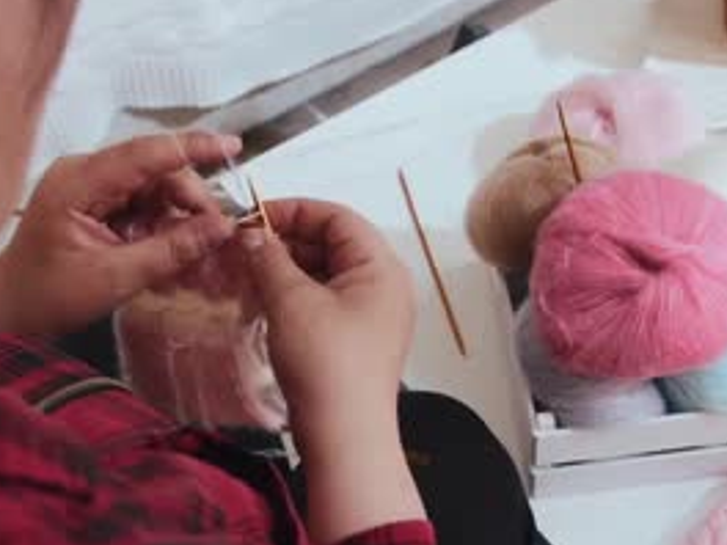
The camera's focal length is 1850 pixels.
- depth of the beige yarn ball @ (527, 196)
[millimeters]
- 961 mm, roughly.
- Tell me how far into the scene the pink yarn ball @ (643, 276) sits, measured from the camera. [millimeters]
- Somewhere near 874 mm.
